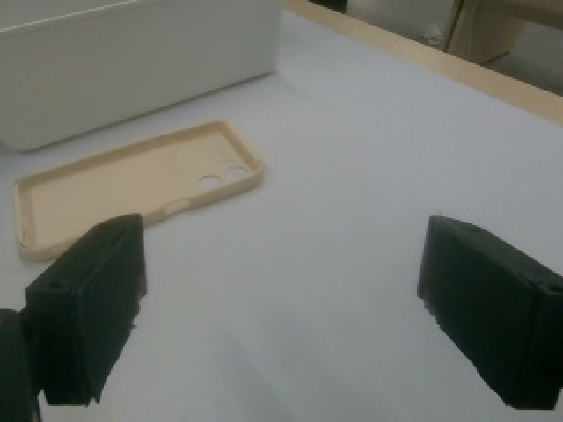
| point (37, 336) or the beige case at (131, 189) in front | point (37, 336) |
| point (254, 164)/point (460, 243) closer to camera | point (460, 243) |
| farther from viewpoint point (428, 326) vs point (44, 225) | point (44, 225) |
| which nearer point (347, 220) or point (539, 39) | point (347, 220) |
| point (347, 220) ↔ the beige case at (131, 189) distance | 15.1 centimeters |
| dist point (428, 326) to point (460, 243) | 12.8 centimeters |
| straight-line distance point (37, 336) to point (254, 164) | 22.6 centimeters |
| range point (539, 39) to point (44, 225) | 258.9 centimeters |
